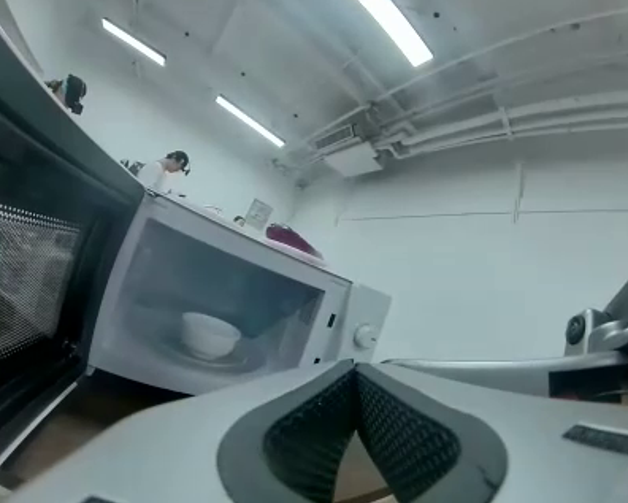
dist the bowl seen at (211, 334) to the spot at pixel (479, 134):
2.5m
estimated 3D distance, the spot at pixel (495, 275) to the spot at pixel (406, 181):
1.7m
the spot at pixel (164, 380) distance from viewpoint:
0.3m
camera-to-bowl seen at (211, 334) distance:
0.3m
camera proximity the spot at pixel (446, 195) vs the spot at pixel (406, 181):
the spot at pixel (446, 195)
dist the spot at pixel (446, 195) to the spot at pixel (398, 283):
1.1m
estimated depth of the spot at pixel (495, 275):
1.6m
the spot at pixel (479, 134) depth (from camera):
1.8m
